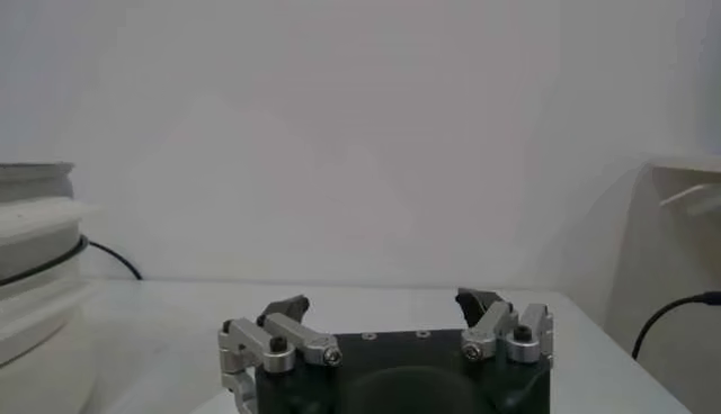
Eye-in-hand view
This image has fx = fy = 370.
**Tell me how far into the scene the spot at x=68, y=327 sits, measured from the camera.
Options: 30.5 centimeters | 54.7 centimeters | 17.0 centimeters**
30.5 centimeters

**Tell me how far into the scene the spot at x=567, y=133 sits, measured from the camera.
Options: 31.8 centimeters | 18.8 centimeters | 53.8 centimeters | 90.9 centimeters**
53.8 centimeters

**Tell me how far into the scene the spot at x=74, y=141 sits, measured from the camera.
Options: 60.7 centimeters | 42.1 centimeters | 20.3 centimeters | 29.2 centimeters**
60.7 centimeters

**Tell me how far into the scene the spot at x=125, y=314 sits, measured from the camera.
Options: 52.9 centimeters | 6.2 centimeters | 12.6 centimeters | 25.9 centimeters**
52.9 centimeters

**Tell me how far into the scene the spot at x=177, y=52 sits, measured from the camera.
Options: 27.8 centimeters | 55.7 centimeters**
55.7 centimeters

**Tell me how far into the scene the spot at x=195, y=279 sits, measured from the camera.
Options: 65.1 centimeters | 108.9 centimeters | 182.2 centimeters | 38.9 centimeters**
65.1 centimeters

